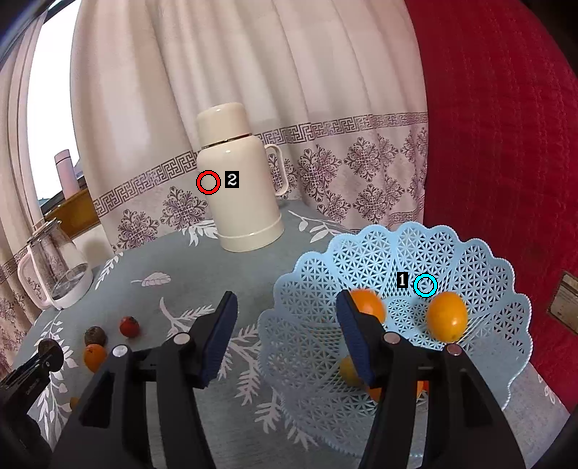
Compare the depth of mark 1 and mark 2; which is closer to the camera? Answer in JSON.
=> {"estimate": "mark 1"}
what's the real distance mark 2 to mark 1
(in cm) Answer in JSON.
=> {"estimate_cm": 33.3}
